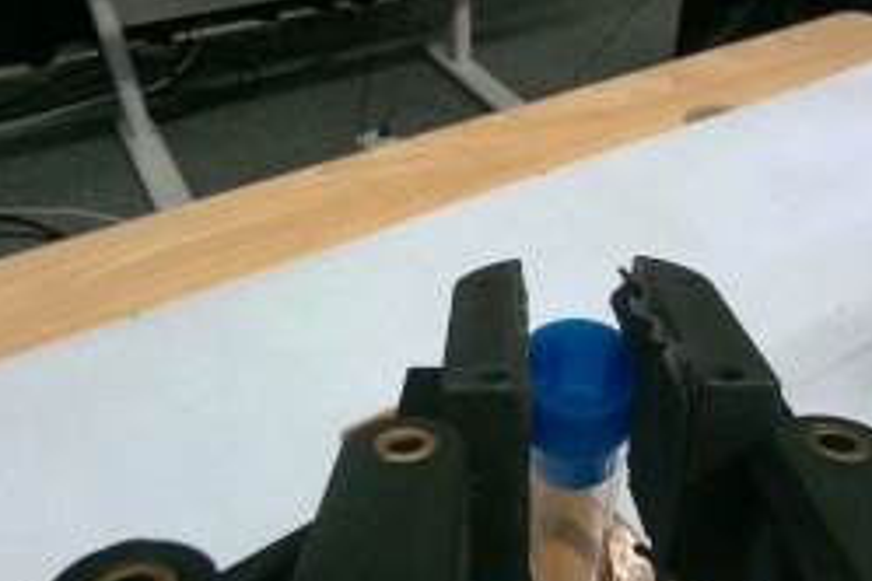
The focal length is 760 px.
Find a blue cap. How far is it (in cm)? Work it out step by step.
Pixel: (579, 351)
Edges: (581, 320), (581, 488)
Span in the image = 488 - 320 = 168 px
Physical span ≈ 2.0 cm
Depth = focal length * physical span / span in the image = 760 * 2.0 / 168 = 9.0 cm
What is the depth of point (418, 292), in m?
0.31
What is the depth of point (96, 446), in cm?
25.1
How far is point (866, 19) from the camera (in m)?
0.61
